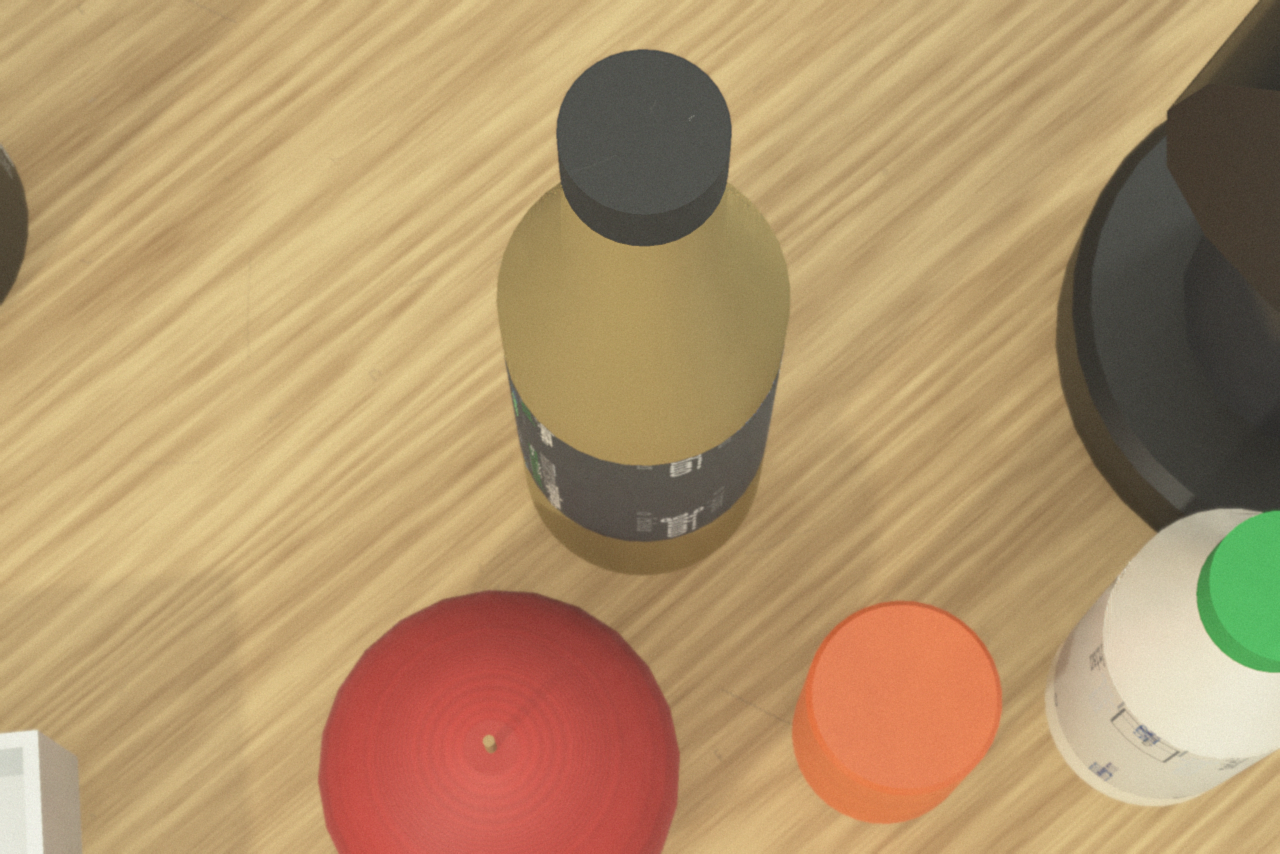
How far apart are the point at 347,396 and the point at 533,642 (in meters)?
0.12

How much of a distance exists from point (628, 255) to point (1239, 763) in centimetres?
19.9

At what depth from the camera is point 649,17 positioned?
71.1 cm

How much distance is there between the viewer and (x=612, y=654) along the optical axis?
607mm

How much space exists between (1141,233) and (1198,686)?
5.90 inches

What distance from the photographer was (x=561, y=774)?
586mm

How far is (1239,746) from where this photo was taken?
55.9 cm

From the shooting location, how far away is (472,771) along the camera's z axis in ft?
1.92

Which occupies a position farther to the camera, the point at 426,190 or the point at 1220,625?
the point at 426,190

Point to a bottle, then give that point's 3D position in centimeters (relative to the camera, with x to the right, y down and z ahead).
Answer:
[643, 322], at (0.1, -2.0, 50.8)

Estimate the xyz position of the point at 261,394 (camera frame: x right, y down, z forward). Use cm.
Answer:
(-9.6, -0.8, 68.5)

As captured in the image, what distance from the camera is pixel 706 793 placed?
2.164 feet

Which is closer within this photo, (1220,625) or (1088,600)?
(1220,625)

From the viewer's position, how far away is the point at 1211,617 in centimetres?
52.6

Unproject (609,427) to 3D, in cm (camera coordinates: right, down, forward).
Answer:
(-0.6, 0.0, 53.8)

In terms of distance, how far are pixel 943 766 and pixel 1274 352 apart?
119 millimetres

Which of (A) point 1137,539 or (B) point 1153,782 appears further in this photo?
(A) point 1137,539

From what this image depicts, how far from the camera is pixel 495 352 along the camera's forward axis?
0.69 metres
